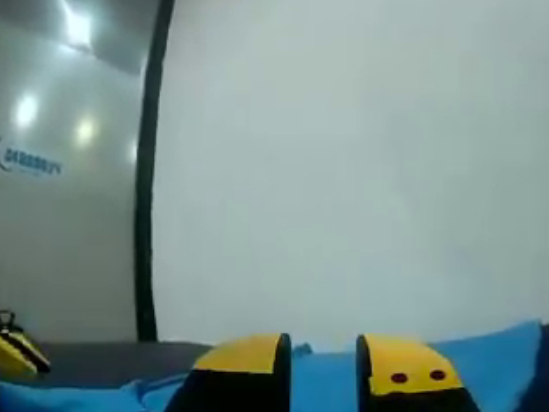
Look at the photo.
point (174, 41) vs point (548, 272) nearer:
point (548, 272)
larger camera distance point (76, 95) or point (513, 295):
point (76, 95)
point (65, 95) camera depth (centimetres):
110.8
